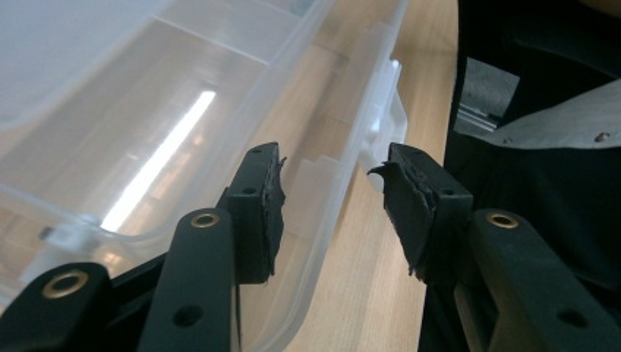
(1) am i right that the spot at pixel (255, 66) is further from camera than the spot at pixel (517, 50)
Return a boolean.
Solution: False
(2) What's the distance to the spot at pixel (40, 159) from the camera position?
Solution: 8.8 inches.
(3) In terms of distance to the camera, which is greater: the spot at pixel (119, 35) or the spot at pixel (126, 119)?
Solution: The spot at pixel (119, 35).
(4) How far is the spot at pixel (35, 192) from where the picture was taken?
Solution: 8.3 inches.
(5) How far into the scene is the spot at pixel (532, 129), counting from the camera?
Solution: 14.1 inches.
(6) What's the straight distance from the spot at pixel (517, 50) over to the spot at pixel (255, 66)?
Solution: 12.8 inches.
